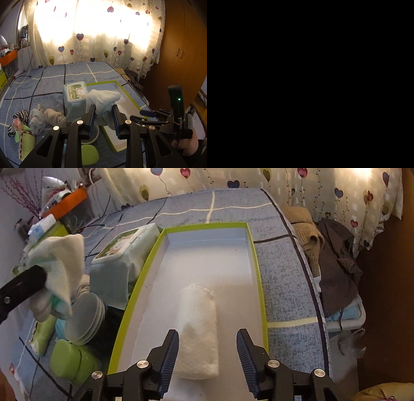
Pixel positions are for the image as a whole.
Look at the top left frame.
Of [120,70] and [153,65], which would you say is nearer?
[120,70]

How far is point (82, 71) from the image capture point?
480 millimetres

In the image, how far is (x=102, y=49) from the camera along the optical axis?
2.166ft

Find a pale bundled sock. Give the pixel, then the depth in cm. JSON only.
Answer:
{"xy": [103, 100], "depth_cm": 11.4}

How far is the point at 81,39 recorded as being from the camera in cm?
54.3

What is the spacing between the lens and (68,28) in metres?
0.445

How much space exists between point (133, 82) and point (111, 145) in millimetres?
744

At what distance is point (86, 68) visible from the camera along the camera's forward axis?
0.525m

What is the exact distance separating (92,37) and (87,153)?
678mm

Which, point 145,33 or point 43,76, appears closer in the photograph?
point 43,76

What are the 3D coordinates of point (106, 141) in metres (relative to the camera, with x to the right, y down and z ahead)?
(0.009, 0.159, 0.189)

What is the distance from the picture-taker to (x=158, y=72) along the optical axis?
793mm

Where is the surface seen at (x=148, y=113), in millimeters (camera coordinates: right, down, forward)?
(139, 83, 206)

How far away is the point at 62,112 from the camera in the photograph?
0.238 metres

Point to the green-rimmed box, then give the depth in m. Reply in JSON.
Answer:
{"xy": [130, 98], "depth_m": 0.307}

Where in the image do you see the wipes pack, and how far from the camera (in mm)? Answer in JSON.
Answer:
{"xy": [75, 92], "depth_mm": 234}

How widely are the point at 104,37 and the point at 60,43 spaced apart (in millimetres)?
371

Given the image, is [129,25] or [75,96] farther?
[129,25]

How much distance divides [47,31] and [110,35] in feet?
1.703

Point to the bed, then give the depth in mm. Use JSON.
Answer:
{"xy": [45, 82], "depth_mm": 343}

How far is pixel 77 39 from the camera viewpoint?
546 millimetres
